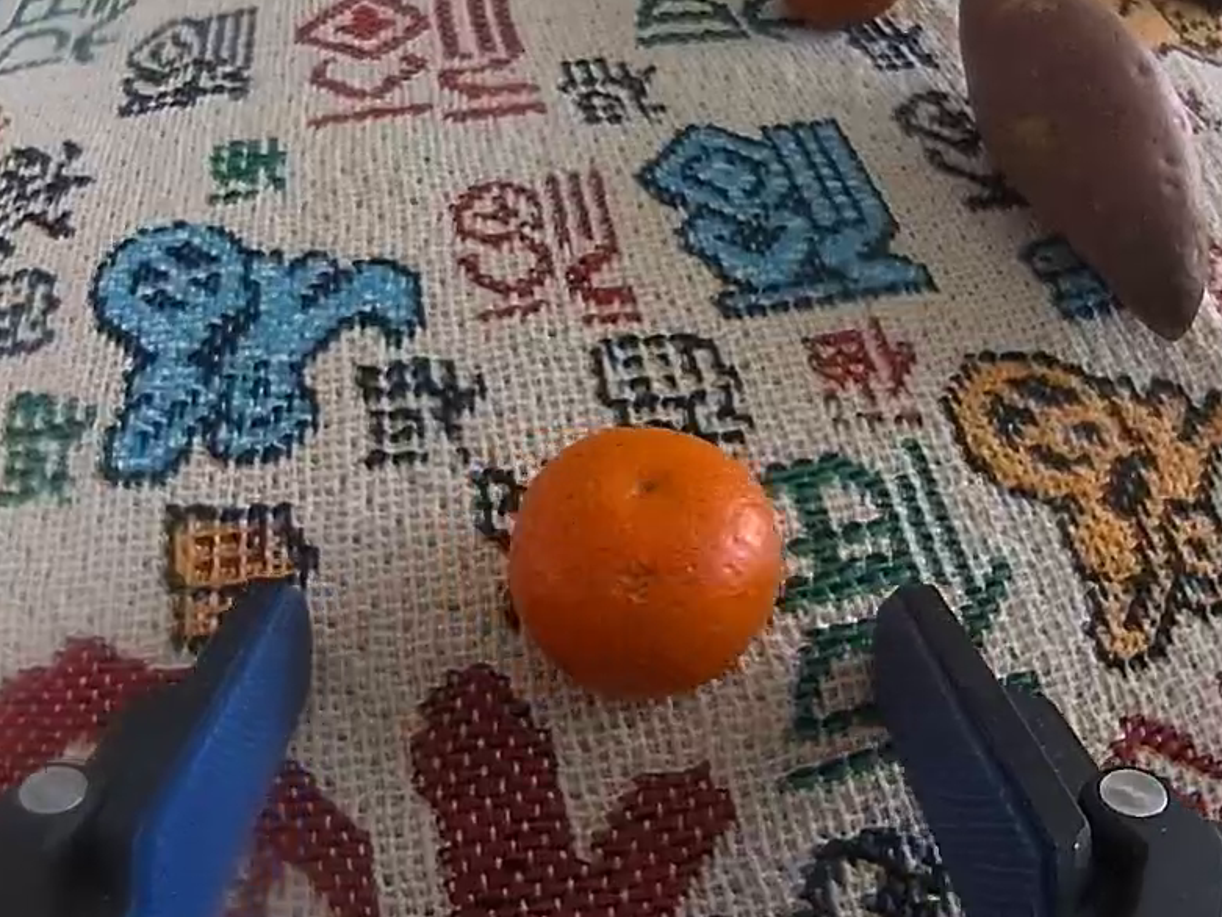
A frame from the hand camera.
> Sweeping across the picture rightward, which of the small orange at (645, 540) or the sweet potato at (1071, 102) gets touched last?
the sweet potato
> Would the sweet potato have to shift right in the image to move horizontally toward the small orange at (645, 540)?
no
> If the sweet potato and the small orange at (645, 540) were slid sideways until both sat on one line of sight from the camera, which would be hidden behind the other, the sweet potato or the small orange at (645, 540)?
the sweet potato
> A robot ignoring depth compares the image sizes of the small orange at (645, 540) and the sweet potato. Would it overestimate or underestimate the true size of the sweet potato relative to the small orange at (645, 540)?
underestimate
